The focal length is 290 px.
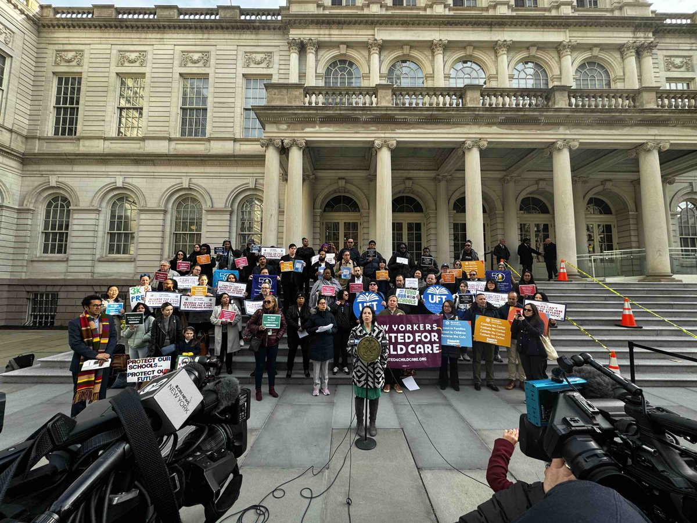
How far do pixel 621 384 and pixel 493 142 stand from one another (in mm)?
13025

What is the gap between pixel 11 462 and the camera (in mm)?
1126

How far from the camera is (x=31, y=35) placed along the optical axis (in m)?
16.6

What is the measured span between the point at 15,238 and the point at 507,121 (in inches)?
992

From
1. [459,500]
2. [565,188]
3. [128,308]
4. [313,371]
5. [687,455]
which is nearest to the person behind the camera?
[687,455]

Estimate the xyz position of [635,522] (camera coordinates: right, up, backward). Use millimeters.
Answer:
(596, -541, -610)

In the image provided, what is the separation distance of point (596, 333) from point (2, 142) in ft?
88.4

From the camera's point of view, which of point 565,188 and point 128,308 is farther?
point 128,308

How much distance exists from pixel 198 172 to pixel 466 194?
46.7 feet

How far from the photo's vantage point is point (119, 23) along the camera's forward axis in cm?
1691

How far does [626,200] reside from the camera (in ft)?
54.5

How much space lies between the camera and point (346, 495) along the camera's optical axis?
3158 mm

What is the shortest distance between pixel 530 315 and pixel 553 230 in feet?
45.7

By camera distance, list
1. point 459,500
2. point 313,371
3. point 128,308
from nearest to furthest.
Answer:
point 459,500 → point 313,371 → point 128,308

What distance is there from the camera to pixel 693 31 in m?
17.0

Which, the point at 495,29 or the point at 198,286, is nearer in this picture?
the point at 198,286

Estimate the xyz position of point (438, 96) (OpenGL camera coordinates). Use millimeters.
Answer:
(3865, 7071, -12594)

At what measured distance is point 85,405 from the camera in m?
5.09

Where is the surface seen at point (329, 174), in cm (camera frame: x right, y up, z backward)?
(-108, 481, -1631)

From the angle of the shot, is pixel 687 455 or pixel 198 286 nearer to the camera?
pixel 687 455

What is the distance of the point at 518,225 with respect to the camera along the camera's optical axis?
17.1 meters

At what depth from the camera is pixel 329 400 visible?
5707 millimetres

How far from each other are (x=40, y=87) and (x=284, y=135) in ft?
53.2
